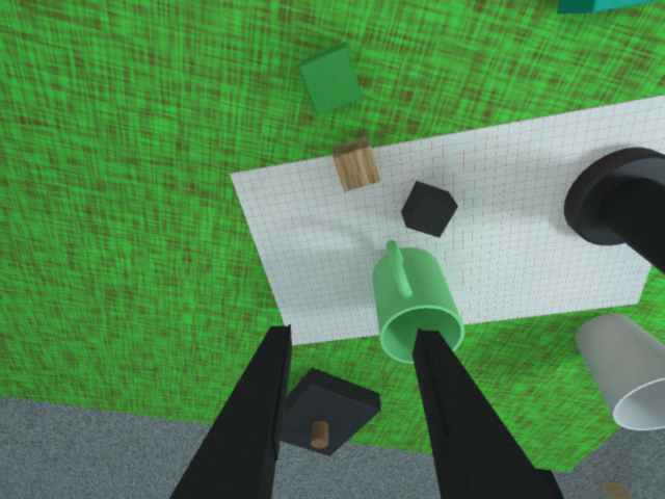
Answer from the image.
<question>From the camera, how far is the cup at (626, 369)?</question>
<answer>13.8 inches.</answer>
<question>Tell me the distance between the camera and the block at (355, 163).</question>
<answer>11.2 inches.</answer>
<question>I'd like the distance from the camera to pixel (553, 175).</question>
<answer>12.6 inches.</answer>
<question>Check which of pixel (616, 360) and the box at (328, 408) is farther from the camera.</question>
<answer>The box at (328, 408).</answer>
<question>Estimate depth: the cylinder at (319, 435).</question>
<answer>18.6 inches.</answer>
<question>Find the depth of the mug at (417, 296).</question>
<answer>11.8 inches.</answer>
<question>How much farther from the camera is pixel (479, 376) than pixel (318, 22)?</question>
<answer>8.5 inches.</answer>
